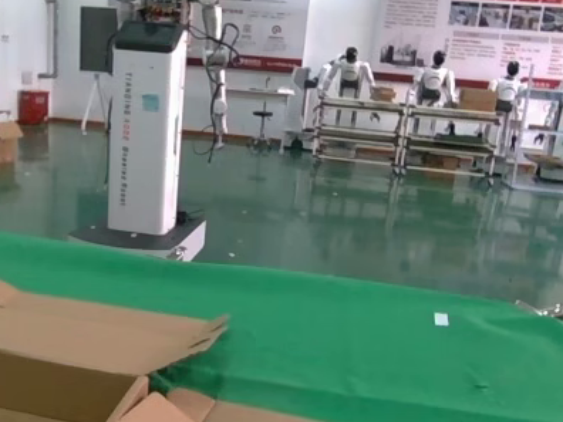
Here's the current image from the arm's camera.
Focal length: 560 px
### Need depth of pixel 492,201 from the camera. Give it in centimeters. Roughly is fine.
The depth is 521 centimeters.

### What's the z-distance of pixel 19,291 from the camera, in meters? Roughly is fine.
Close to 0.68 meters.

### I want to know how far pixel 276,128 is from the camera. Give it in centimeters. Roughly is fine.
I'd estimate 662 centimeters.

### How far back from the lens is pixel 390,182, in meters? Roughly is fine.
Close to 5.56 meters.

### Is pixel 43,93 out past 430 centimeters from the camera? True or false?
True.

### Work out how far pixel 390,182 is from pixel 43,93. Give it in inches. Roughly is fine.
Best guess: 174 inches.

